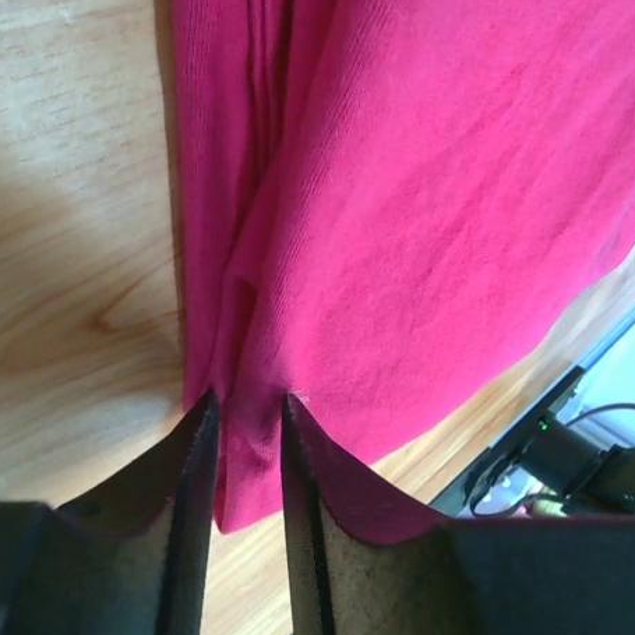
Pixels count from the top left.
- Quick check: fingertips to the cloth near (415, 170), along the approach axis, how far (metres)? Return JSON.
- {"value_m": 0.046}
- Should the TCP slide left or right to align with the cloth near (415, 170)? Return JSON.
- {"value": "right"}
